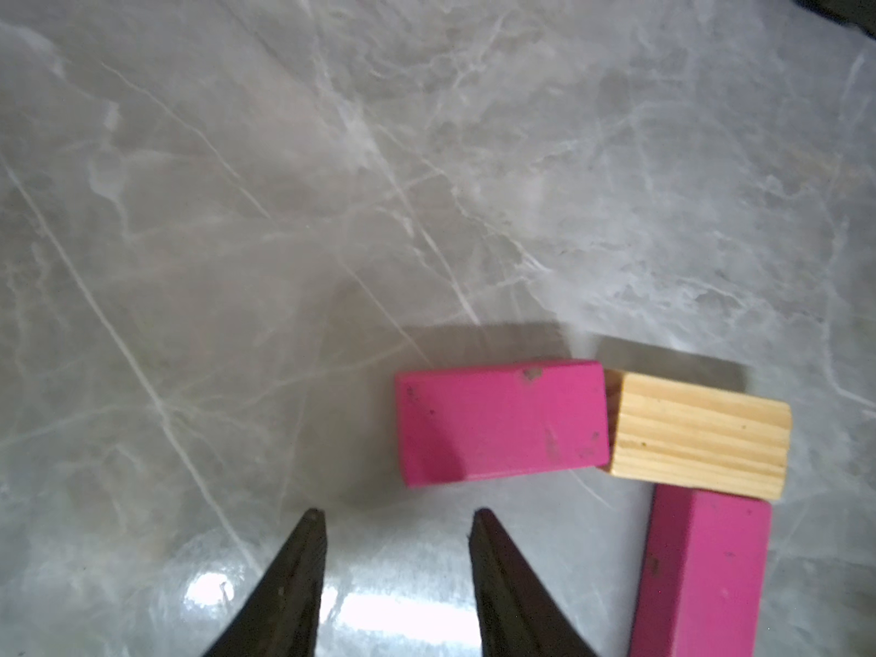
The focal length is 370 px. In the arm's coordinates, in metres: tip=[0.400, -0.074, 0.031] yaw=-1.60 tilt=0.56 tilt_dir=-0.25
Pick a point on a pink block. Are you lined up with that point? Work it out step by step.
Pink block: at (506, 420)
Spot straight below the gripper: (389, 504)
Offset right in the image ≈ 0.031 m
Offset up in the image ≈ 0.026 m
Image right, in the arm's axes = (cos(yaw), sin(yaw)) = (cos(-1.60), sin(-1.60)) = (-0.029, -1.000)
Image up, in the arm's axes = (-sin(yaw), cos(yaw)) = (1.000, -0.029)
Move = offset right * image right + offset up * image up = 0.031 * (-0.029, -1.000) + 0.026 * (1.000, -0.029) = (0.025, -0.032) m
Target = tip + move = (0.400, -0.074) + (0.025, -0.032) = (0.425, -0.106) m
Distance to move = sqrt(0.025^2 + (-0.032)^2) = 0.041 m
Lined up (within 0.02 m)? 0.041 >= 0.02, so no
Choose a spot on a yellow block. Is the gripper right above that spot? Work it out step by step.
Yellow block: at (696, 436)
Spot straight below the gripper: (389, 504)
Offset right in the image ≈ 0.092 m
Offset up in the image ≈ 0.019 m
Image right, in the arm's axes = (cos(yaw), sin(yaw)) = (cos(-1.60), sin(-1.60)) = (-0.029, -1.000)
Image up, in the arm's axes = (-sin(yaw), cos(yaw)) = (1.000, -0.029)
Move = offset right * image right + offset up * image up = 0.092 * (-0.029, -1.000) + 0.019 * (1.000, -0.029) = (0.016, -0.093) m
Target = tip + move = (0.400, -0.074) + (0.016, -0.093) = (0.416, -0.167) m
Distance to move = sqrt(0.016^2 + (-0.093)^2) = 0.094 m
Lined up (within 0.02 m)? 0.094 >= 0.02, so no
